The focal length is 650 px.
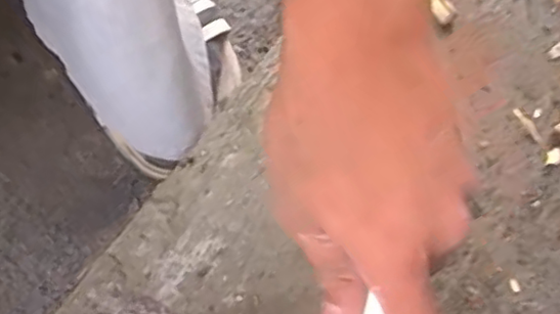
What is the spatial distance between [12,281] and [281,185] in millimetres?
254

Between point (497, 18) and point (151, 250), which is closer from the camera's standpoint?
point (151, 250)

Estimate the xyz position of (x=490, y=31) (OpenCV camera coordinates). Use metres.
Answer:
(0.144, -0.086, 0.444)

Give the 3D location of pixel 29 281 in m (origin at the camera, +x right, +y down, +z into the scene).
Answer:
(-0.168, 0.084, 0.437)

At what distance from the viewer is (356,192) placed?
0.848 ft

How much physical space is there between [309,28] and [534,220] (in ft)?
0.71

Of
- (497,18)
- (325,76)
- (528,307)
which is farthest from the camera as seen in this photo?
(497,18)

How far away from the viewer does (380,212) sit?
259 mm

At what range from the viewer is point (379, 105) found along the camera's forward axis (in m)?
0.26

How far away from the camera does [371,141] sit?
0.26m

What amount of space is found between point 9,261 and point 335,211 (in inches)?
10.87

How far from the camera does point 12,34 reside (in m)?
0.49

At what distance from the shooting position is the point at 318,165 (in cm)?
26.2

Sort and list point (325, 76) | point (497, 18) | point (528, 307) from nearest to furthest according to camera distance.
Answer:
point (325, 76) < point (528, 307) < point (497, 18)

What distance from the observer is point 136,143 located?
407 mm

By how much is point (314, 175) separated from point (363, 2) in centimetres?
7.0

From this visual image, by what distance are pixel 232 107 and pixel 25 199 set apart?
0.551 feet

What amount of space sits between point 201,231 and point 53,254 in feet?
0.41

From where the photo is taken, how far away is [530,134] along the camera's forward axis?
0.41m

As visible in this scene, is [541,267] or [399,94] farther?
[541,267]

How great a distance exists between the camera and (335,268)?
29.1cm

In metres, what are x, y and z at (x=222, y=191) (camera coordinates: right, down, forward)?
(-0.035, 0.021, 0.393)

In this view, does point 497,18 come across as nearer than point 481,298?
No
